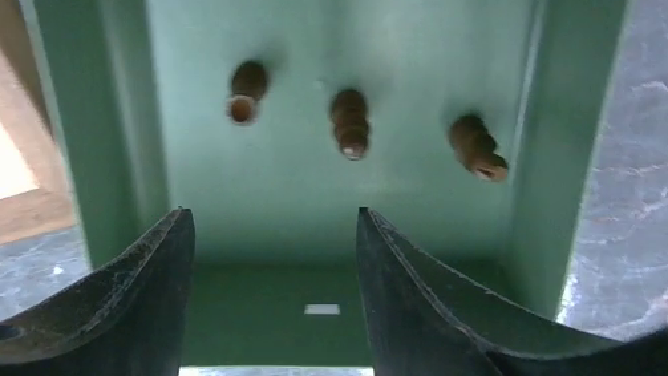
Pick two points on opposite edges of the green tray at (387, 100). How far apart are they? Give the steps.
Real size ~ 18.1 cm
Edges: (49, 100), (602, 100)
Apparent size = 602 - 49 = 553 px
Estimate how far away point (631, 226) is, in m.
0.27
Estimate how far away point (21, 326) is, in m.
0.08
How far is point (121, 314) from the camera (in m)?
0.08
